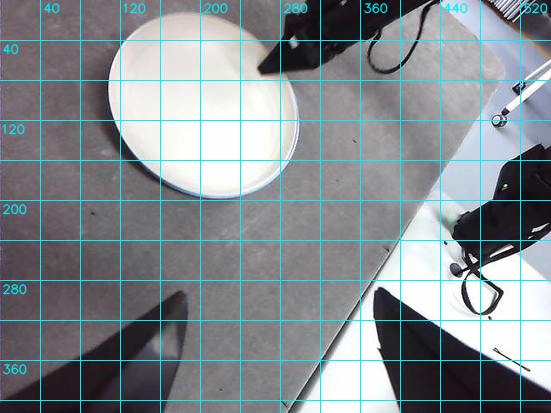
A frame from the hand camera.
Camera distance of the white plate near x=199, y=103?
47.2 centimeters
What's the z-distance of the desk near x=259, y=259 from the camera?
41.2 centimeters
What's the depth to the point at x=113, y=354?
8.4 centimeters
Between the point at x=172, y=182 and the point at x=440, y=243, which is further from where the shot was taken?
the point at x=440, y=243
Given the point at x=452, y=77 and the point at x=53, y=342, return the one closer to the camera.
the point at x=53, y=342
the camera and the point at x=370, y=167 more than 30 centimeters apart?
yep
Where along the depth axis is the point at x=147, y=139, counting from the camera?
41.4 centimeters
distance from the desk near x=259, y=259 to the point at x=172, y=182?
11.9 centimeters
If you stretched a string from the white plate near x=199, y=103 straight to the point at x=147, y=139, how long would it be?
8.9 centimeters
